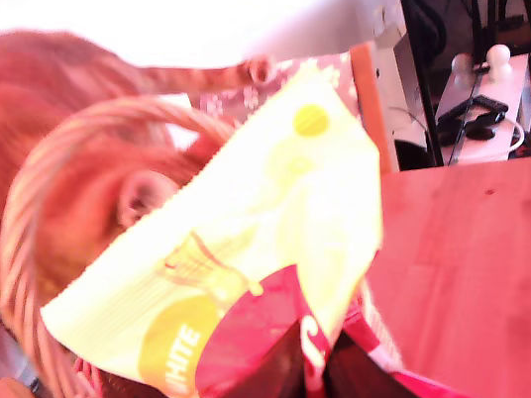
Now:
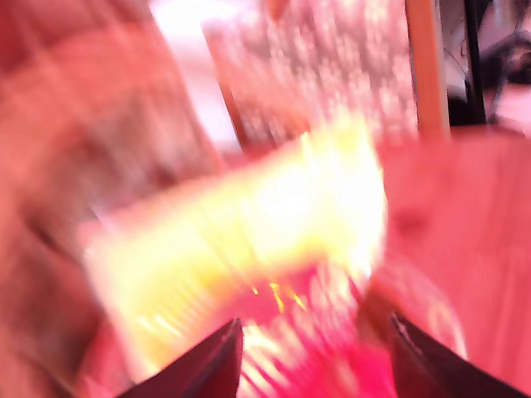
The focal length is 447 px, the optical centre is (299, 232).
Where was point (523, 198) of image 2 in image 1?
[453, 219]
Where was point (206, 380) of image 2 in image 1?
on the gripper
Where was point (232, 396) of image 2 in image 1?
on the gripper
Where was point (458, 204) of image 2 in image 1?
[399, 227]
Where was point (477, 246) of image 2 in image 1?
[412, 258]
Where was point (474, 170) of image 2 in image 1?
[414, 200]
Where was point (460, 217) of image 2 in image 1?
[400, 236]
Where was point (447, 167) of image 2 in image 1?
[393, 198]
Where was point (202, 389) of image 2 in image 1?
on the gripper
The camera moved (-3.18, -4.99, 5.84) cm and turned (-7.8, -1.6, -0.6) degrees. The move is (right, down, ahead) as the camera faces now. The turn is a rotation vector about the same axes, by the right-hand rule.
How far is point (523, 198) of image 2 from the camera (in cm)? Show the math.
Match in image 1: (453, 219)
Lens distortion: small
With the camera's turn undone = (453, 219) rotated by (7.8, 1.6, 0.6) degrees = (470, 159)
Parallax in x = 470 - 523 = -53 px
Pixels from centre = 470 - 299 = 171 px
Depth = (focal length * move right - pixels from centre * move ahead) / parallax = (447 * (-3.18) - 171 * 5.84) / (-53) = (-1421.46 - 998.64) / (-53) = -2420.1 / (-53) = 45.7 cm
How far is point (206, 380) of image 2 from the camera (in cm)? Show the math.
Match in image 1: it moves with the camera, so can't triangulate
Depth ≈ 9.9 cm
